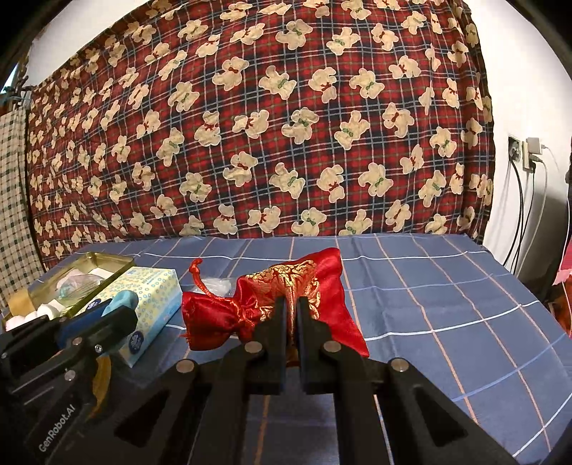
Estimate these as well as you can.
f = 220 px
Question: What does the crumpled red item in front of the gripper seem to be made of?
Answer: It seems to be made of shiny red fabric with gold decoration.

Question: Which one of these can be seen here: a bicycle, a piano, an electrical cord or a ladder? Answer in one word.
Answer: Cord

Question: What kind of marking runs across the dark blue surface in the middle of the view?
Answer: thin, light-coloured lines

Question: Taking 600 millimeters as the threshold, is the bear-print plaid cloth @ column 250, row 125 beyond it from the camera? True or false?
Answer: False

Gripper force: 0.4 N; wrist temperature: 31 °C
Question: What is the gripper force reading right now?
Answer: 0.4 N

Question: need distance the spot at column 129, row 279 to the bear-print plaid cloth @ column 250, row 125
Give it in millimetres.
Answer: 341

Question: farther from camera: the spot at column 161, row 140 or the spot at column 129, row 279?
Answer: spot at column 161, row 140

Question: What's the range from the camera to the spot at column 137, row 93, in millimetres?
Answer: 329

